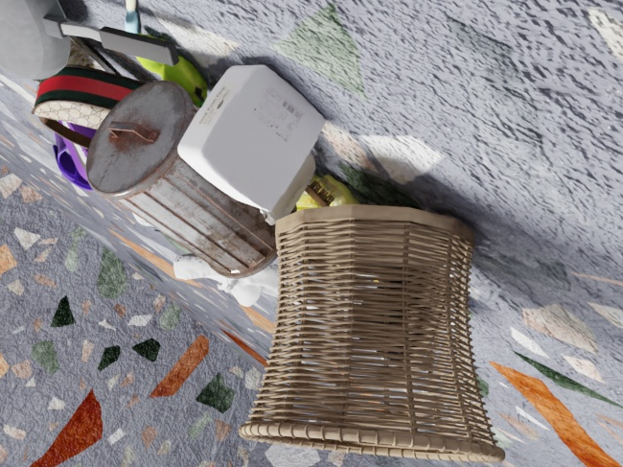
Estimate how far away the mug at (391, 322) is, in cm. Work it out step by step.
Edge pixels: (349, 317), (445, 317)
Actual span parallel to the image plane ≈ 11.0 cm
Apparent span = 445 - 349 = 96 px
Focal length ≈ 880 px
Depth = focal length × actual span / apparent span = 880 × 11.0 / 96 = 100.8 cm
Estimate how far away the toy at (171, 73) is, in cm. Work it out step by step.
Edge pixels: (136, 58), (202, 103)
Actual span parallel to the image plane ≈ 8.4 cm
Apparent span = √((202 - 136)² + (103 - 58)²) = 80 px
Depth = focal length × actual span / apparent span = 880 × 8.4 / 80 = 92.4 cm
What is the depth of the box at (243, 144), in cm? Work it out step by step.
Edge pixels: (202, 104), (311, 180)
Actual span parallel to the image plane ≈ 12.4 cm
Apparent span = √((311 - 202)² + (180 - 104)²) = 133 px
Depth = focal length × actual span / apparent span = 880 × 12.4 / 133 = 82.0 cm
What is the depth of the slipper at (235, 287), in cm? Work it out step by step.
Edge pixels: (174, 276), (279, 285)
Actual span parallel to the image plane ≈ 15.2 cm
Apparent span = √((279 - 174)² + (285 - 276)²) = 105 px
Depth = focal length × actual span / apparent span = 880 × 15.2 / 105 = 127.4 cm
